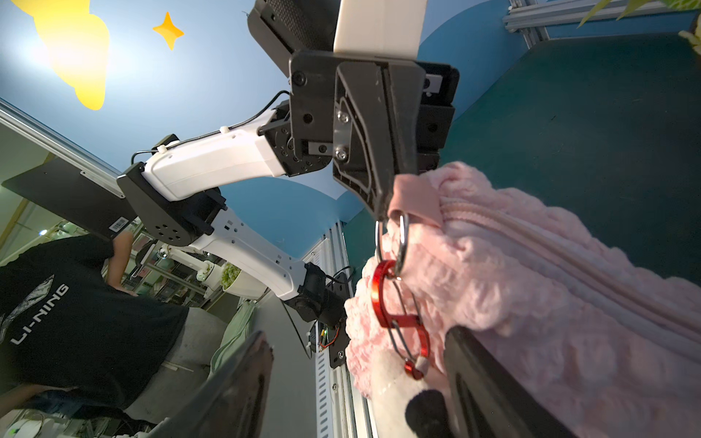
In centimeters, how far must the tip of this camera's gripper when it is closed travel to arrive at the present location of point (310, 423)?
50.9

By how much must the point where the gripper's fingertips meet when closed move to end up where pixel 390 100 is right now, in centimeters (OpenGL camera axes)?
(1.7, 9.6, -1.8)

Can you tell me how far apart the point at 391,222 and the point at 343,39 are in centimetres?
10.7

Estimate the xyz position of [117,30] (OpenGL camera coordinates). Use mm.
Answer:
(-539, 376, -562)

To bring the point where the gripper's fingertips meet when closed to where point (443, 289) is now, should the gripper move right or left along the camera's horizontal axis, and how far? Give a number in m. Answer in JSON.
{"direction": "right", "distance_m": 0.030}

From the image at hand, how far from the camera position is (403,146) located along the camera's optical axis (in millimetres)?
100

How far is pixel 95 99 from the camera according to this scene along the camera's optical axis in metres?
0.621

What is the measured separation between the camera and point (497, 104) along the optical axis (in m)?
0.615

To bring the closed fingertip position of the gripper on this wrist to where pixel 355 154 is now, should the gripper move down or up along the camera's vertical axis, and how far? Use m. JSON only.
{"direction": "up", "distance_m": 0.077}

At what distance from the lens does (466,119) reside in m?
0.670

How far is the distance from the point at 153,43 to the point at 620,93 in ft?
3.118

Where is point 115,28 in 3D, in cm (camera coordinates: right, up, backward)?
(-54.1, 37.9, -55.9)

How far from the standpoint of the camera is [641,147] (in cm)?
33.9

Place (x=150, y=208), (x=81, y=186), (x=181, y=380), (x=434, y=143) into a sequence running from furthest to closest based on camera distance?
1. (x=181, y=380)
2. (x=81, y=186)
3. (x=150, y=208)
4. (x=434, y=143)

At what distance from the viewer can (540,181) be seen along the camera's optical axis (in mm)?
416

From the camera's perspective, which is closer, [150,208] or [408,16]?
[408,16]

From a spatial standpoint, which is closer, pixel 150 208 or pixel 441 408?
pixel 441 408

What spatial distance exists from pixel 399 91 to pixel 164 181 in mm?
356

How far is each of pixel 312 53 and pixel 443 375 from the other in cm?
15.2

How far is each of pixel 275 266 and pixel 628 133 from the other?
60.6 cm

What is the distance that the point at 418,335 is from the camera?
9.8 cm

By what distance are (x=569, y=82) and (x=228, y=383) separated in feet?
2.274

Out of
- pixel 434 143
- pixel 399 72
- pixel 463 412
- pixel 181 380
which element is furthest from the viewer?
pixel 181 380

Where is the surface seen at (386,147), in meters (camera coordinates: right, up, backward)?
(0.015, 0.022, -0.100)

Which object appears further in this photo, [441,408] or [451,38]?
[451,38]

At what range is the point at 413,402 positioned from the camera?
3.46 inches

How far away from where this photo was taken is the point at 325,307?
53.3 centimetres
